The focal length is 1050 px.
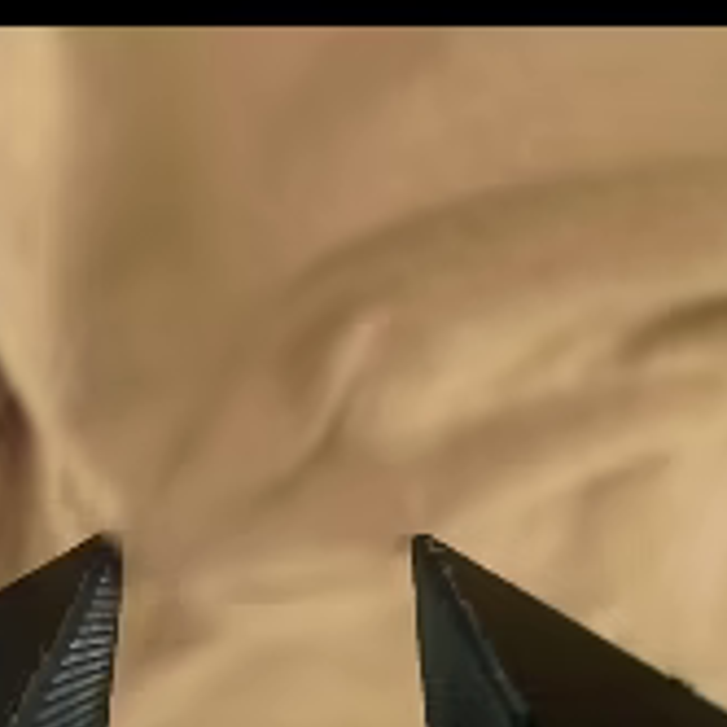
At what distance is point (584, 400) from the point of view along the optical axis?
22.2 cm

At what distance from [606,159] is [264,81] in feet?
0.21

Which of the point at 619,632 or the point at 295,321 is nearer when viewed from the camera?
the point at 295,321

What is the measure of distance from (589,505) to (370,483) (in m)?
0.05

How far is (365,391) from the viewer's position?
0.21 m

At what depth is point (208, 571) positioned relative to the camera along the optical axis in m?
0.21

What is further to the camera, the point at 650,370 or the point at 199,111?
the point at 650,370

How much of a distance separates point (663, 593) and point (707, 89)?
0.394 ft

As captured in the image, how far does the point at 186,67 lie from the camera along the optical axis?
0.17 metres

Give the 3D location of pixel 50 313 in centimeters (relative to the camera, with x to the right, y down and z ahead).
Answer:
(-5.4, -0.9, 18.0)

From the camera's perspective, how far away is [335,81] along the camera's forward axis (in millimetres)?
176

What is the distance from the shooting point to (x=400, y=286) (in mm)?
198

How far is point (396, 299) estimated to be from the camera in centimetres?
19.9

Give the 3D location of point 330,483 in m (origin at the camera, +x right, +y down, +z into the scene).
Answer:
(-0.007, 0.025, 0.213)

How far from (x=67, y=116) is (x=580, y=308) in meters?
0.10

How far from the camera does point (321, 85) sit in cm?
17.6

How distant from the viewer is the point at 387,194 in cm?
18.8

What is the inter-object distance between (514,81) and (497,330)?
4.8 cm

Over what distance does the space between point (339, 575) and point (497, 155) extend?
9.4 cm

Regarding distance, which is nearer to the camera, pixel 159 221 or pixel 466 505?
pixel 159 221

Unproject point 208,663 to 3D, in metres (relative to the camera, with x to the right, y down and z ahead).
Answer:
(-0.034, 0.066, 0.225)
